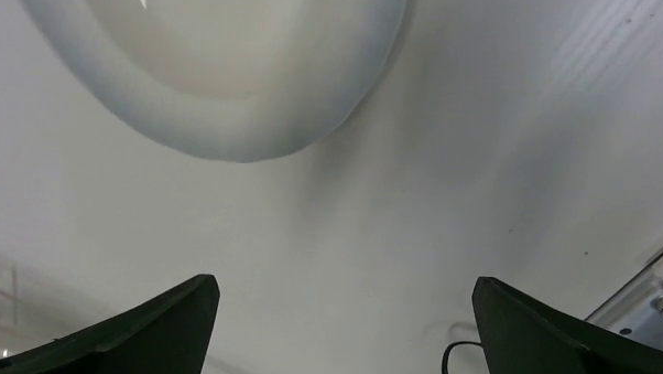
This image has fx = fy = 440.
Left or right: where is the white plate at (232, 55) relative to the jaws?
left
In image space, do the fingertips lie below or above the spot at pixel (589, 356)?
above
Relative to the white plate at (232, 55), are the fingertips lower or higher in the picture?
lower
